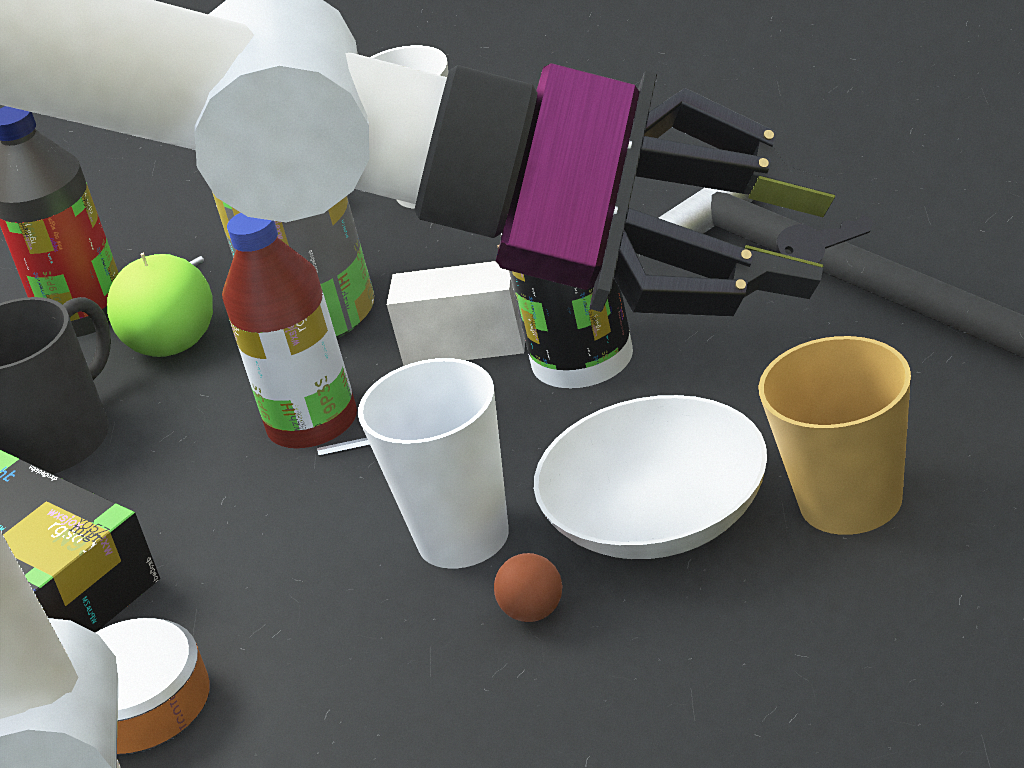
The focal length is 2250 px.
extra camera distance the hammer at column 859, row 269 compared to the cup at column 844, row 457 (cm): 23
camera-to-ball at column 528, row 587 distance (cm): 129
depth reading for the mug at column 50, row 383 (cm): 150
point column 953, row 661-to-point column 569, row 358 depth gap (cm): 26
